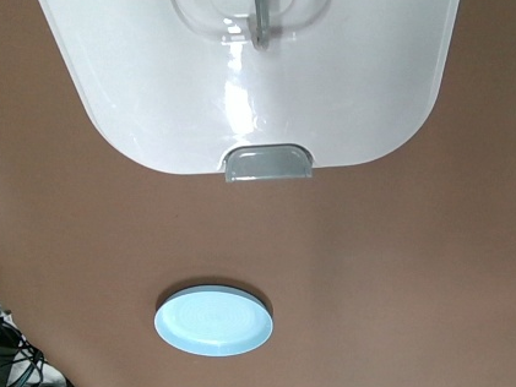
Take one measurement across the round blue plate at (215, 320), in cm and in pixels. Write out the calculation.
Physical size ≈ 18.5 cm
Edges: (155, 321), (272, 321)
Apparent size = 272 - 155 = 117 px
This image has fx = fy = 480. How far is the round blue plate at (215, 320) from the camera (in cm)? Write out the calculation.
Depth = focal length × physical size / apparent size = 480 × 18.5 / 117 = 75.9 cm
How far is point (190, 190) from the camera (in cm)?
56.6
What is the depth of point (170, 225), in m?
0.61
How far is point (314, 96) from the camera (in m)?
0.31
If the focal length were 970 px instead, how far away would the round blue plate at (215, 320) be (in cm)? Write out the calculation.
Depth = focal length × physical size / apparent size = 970 × 18.5 / 117 = 153.4 cm
